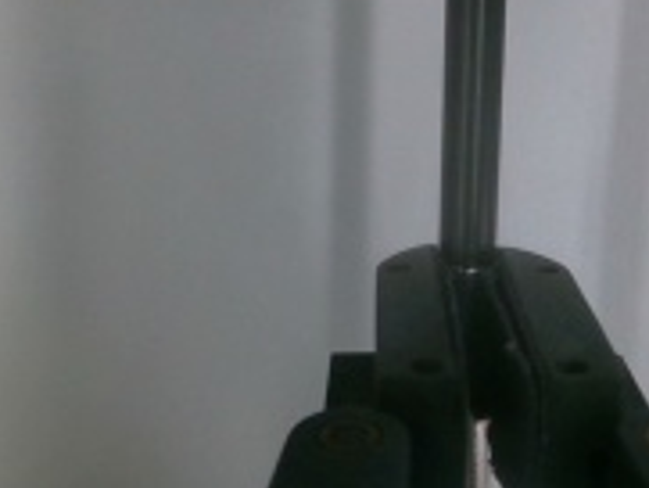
| lens-to-pixel (x=320, y=231) distance | 165 millimeters |
| pixel (x=625, y=310) distance from the shaft @ (x=471, y=66) | 96 millimeters |
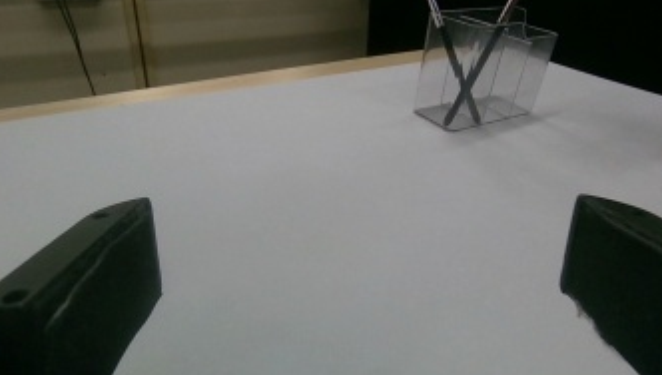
| lens-to-pixel (x=389, y=246) distance | 270 millimeters |
| pixel (x=190, y=0) distance from pixel (x=389, y=246) | 1415 millimeters |
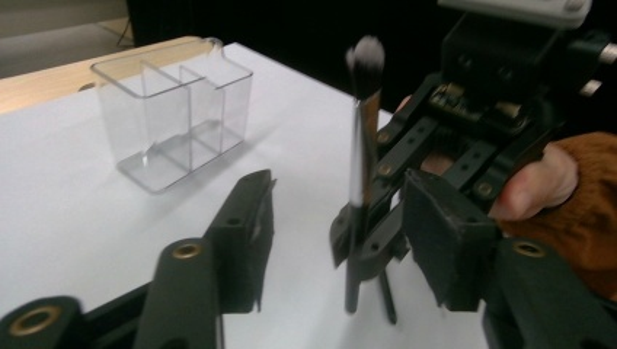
| lens-to-pixel (x=581, y=186) distance | 216 millimeters |
| pixel (x=496, y=92) distance from pixel (x=581, y=186) | 129 millimeters |
